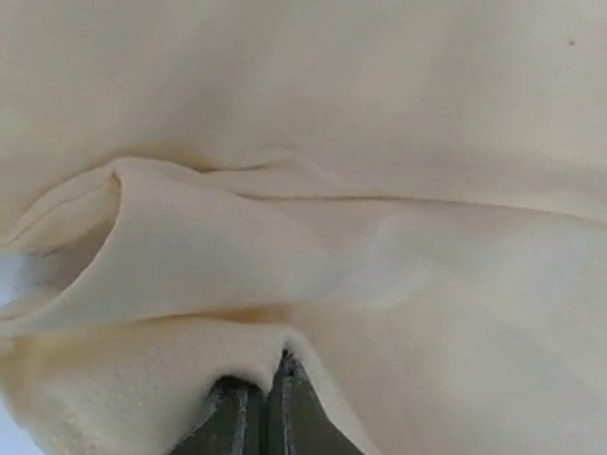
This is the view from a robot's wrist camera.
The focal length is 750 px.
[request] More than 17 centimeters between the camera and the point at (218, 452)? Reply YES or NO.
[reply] NO
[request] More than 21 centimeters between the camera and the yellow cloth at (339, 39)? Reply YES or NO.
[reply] NO
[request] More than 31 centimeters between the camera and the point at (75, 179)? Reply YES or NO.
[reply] NO
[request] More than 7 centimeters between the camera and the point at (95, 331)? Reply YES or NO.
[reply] YES
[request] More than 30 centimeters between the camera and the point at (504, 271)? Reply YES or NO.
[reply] NO
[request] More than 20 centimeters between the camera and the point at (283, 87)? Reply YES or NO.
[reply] NO
